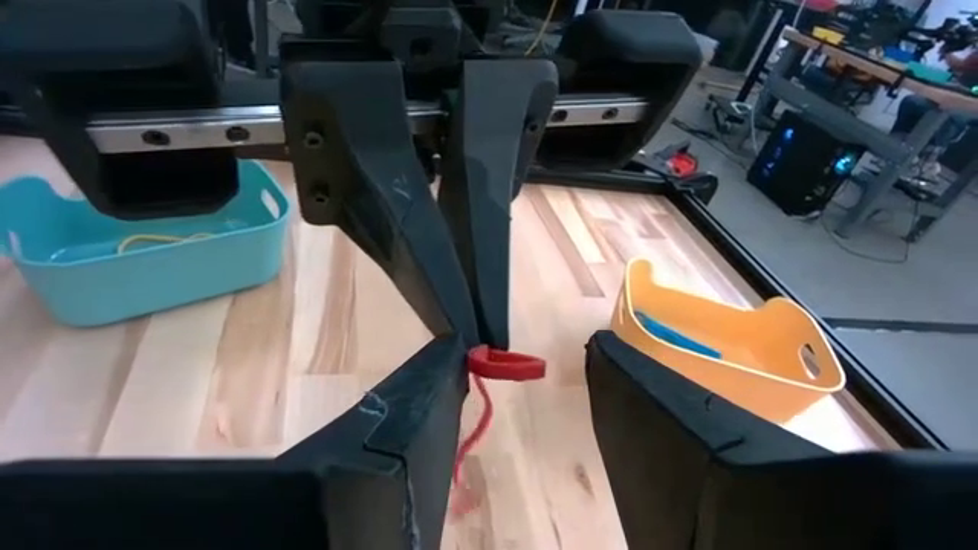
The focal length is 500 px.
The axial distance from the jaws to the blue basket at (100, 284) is 165 mm.
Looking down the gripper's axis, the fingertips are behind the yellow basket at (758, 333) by 273 mm.
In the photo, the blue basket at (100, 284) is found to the left of the gripper.
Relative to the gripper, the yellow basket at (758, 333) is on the right.
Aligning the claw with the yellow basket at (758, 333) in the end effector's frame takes 216 mm to the right and 138 mm down.
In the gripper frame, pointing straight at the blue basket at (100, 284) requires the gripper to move down.
